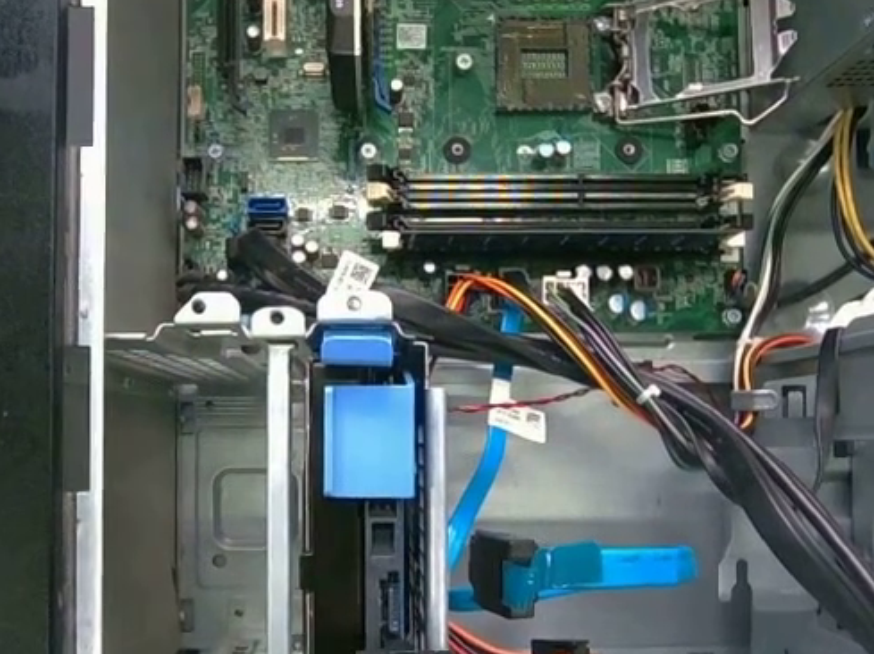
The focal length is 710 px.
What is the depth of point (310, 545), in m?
0.17
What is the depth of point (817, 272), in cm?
31.3
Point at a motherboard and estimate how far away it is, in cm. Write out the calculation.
Location: (417, 122)
Endpoints: (184, 154), (742, 154)
Size in the image = 742 - 184 = 558 px
Real size ~ 24.1 cm
Distance = focal length * real size / size in the image = 710 * 24.1 / 558 = 30.7 cm
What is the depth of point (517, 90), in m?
0.31
